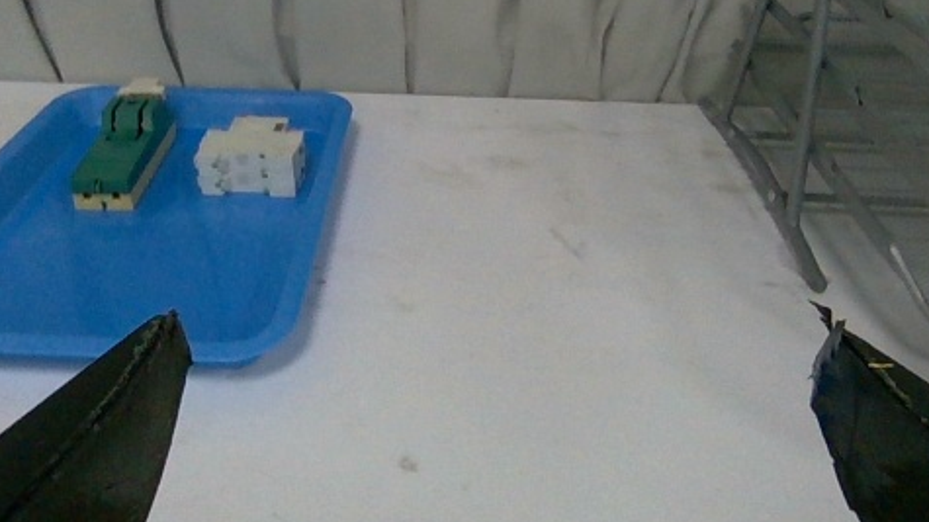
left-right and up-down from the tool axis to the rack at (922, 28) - 26.9cm to the right and 8.2cm down
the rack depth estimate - 42.7cm
